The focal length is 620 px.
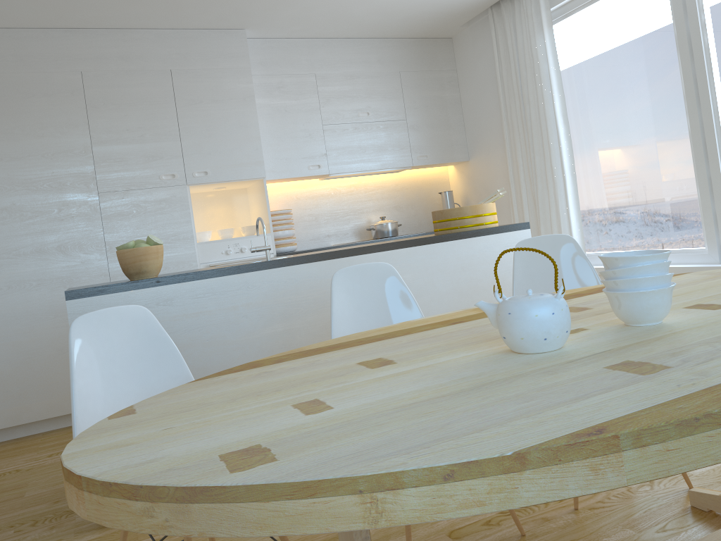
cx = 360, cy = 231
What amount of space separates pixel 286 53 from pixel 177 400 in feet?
14.0

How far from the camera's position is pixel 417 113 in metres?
5.59

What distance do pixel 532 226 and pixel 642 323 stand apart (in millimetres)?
3676

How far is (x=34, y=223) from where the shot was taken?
13.6 feet

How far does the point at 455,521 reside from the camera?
6.95 feet

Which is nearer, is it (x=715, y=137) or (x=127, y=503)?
(x=127, y=503)

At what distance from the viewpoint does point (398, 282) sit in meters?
2.38

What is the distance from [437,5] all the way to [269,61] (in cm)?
141

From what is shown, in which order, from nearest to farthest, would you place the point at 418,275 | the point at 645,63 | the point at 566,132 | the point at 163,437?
the point at 163,437 → the point at 418,275 → the point at 645,63 → the point at 566,132

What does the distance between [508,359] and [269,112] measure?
4.14 m

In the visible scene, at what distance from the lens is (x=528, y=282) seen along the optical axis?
2.55 m

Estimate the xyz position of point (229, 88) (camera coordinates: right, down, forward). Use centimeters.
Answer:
(-99, -108, 472)

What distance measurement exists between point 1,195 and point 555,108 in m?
3.87

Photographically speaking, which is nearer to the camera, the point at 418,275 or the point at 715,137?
the point at 418,275

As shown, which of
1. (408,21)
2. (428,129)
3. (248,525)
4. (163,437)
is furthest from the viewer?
(428,129)

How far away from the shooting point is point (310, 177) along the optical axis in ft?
17.2

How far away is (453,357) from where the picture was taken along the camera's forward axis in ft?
4.30

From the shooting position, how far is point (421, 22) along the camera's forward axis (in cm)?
522

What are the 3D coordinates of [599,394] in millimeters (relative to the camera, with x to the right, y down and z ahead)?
(353, 241, 920)

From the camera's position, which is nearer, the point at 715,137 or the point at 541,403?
the point at 541,403

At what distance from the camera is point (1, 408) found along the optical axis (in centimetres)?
400

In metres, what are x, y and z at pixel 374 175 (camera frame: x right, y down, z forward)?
(0.13, -0.52, 5.81)

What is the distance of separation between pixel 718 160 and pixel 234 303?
2851mm
